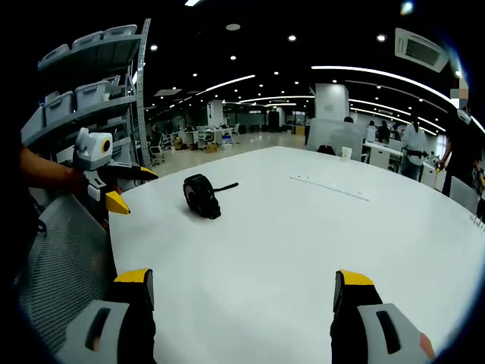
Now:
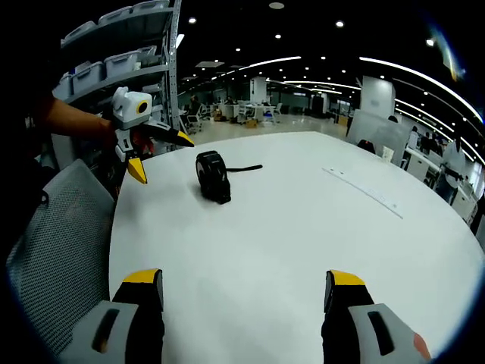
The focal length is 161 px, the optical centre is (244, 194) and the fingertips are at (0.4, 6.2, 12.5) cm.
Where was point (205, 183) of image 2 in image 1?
[195, 204]
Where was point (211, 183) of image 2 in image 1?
[201, 202]
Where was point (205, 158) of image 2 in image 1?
[194, 181]
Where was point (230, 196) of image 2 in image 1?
[220, 212]
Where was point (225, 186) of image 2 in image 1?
[214, 204]
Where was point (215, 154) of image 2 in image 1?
[201, 176]
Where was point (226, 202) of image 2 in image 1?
[217, 217]
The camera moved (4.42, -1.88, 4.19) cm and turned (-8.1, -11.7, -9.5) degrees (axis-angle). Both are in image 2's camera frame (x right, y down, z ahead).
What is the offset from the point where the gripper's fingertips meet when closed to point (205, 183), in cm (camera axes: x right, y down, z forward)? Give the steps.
Match in image 1: (195, 204)
Lens distortion: small
Corrected for the turn = (195, 204) rotated by (8.1, 11.7, 9.5) degrees = (230, 176)
Disparity in x = 230 - 205 = 25 px
Pixels from centre = 230 - 244 = -14 px
Depth = (focal length * move right - pixels from centre * move ahead) / disparity = (161 * 4.42 - (-14) * 4.19) / 25 = (711.62 - (-58.66)) / 25 = 770.28 / 25 = 30.8 cm
Right of the camera: about -7.7 cm
Down from the camera: about -2.1 cm
Offset = (right, down, depth) - fingertips = (-7.7, -2.1, 30.8) - (0.4, 6.2, 12.5) = (-8.1, -8.3, 18.3) cm
Would closing now pinch that exact spot? no
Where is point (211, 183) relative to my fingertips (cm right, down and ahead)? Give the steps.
Match in image 1: (201, 202)
Lens distortion: small
Corrected for the turn = (201, 202) rotated by (8.1, 11.7, 9.5) degrees = (236, 175)
Disparity in x = 236 - 211 = 25 px
Pixels from centre = 236 - 244 = -8 px
Depth = (focal length * move right - pixels from centre * move ahead) / disparity = (161 * 4.42 - (-8) * 4.19) / 25 = (711.62 - (-33.52)) / 25 = 745.14 / 25 = 29.8 cm
Right of the camera: about -6.3 cm
Down from the camera: about -2.1 cm
Offset = (right, down, depth) - fingertips = (-6.3, -2.1, 29.8) - (0.4, 6.2, 12.5) = (-6.7, -8.3, 17.3) cm
Would closing now pinch that exact spot? no
